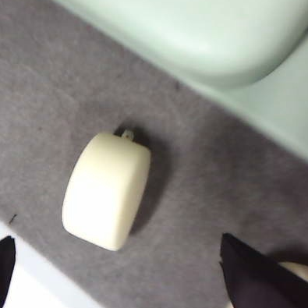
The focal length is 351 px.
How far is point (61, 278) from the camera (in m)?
0.237
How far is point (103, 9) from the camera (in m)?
0.129
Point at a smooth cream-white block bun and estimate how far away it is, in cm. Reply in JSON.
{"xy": [105, 189], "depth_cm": 18.1}
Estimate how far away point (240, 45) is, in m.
0.112
